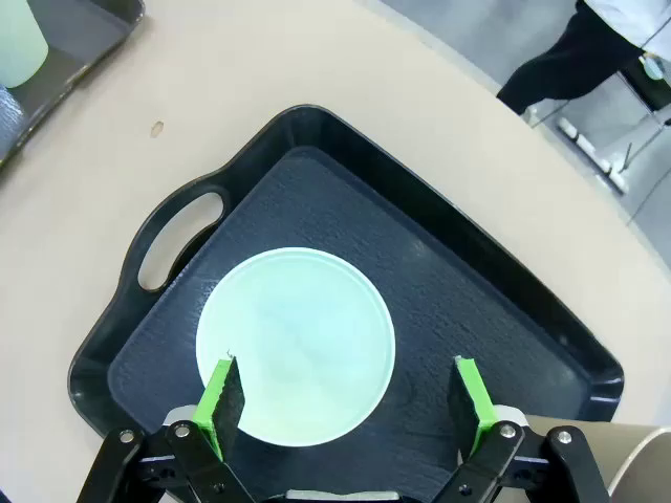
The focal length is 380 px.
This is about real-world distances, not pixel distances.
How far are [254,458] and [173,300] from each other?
127mm

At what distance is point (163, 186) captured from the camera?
0.27 metres

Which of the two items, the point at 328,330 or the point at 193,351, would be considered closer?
the point at 328,330

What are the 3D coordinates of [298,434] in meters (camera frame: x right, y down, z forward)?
(-0.022, 0.095, 0.197)

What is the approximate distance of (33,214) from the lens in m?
0.25

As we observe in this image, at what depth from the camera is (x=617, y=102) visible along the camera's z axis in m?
1.18

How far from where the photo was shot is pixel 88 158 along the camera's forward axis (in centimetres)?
26.4

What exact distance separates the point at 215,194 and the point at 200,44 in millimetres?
159

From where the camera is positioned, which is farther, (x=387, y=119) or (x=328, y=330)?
(x=387, y=119)

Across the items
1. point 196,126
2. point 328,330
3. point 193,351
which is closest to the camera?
point 328,330

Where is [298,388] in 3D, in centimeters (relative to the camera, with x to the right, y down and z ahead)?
(-2.2, 6.9, 20.3)

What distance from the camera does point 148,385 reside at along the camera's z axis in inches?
9.41

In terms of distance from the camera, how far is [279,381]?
0.665 ft

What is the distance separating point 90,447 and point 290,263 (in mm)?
216

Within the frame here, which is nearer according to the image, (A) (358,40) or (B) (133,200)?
(B) (133,200)

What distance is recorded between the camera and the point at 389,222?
11.42 inches

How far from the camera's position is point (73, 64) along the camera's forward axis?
272 mm

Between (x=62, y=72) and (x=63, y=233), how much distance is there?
0.565 feet

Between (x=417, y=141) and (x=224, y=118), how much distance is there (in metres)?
0.16

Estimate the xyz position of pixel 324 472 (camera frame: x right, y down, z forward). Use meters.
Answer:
(-0.010, 0.150, 0.246)

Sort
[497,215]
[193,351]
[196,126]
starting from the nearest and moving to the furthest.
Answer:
[193,351] < [196,126] < [497,215]

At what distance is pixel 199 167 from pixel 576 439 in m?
0.29

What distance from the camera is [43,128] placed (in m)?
0.26
